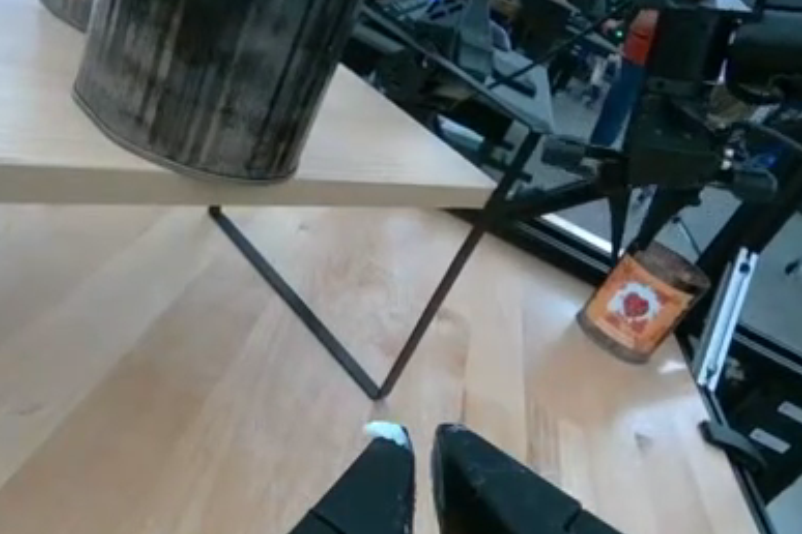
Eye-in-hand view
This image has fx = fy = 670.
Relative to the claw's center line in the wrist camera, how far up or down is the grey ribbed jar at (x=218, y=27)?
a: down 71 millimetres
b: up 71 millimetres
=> b
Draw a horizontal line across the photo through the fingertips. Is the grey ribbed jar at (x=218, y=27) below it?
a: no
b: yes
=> a
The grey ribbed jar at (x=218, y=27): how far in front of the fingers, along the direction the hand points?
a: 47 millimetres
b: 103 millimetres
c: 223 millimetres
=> b
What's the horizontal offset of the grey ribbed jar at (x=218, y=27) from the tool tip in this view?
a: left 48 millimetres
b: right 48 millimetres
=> a
